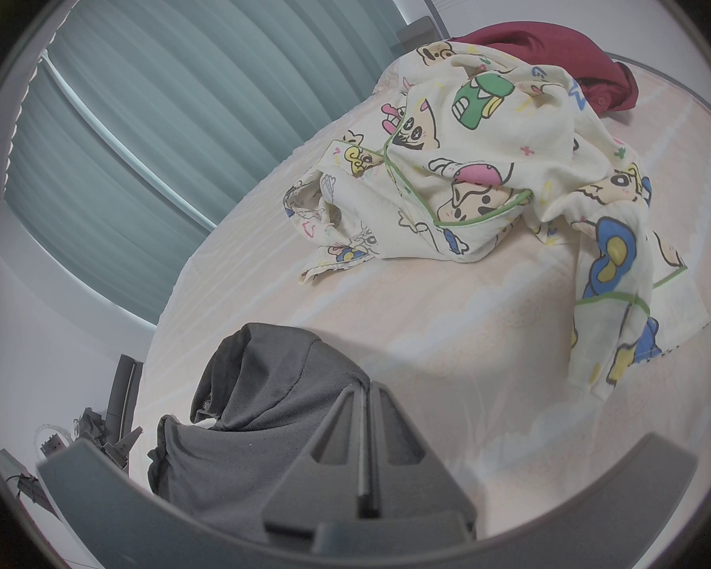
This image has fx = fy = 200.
nearest pick (the spot at x=198, y=237, the spot at x=330, y=282): The spot at x=330, y=282
farther from lens, the spot at x=222, y=378 or the spot at x=296, y=262: The spot at x=296, y=262
lens-to-spot at x=355, y=228 distance: 17.7 centimetres
more distant: the spot at x=390, y=262 or the spot at x=212, y=149: The spot at x=212, y=149
the spot at x=355, y=228 → the spot at x=296, y=262 length: 11.0 centimetres
